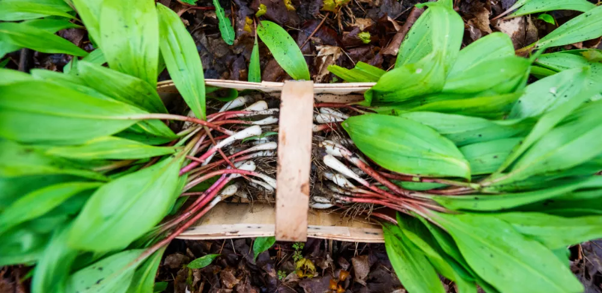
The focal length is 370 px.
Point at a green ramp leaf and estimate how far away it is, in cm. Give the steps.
Pixel: (109, 149)
Endpoints: (44, 151), (176, 149)
Apparent span = sqrt((176 - 44)^2 + (151 - 149)^2) = 132 px
Physical span: about 17.6 cm
Distance from the camera = focal length * physical span / apparent span = 370 * 17.6 / 132 = 49.3 cm
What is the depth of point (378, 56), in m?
0.77
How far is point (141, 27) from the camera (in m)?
0.53
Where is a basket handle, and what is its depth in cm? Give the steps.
Pixel: (294, 160)
Endpoints: (291, 240), (298, 82)
Apparent span = sqrt((298 - 291)^2 + (240 - 82)^2) = 158 px
Physical span: about 22.7 cm
Distance from the camera = focal length * physical span / apparent span = 370 * 22.7 / 158 = 53.2 cm
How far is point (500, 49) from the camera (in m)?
0.56
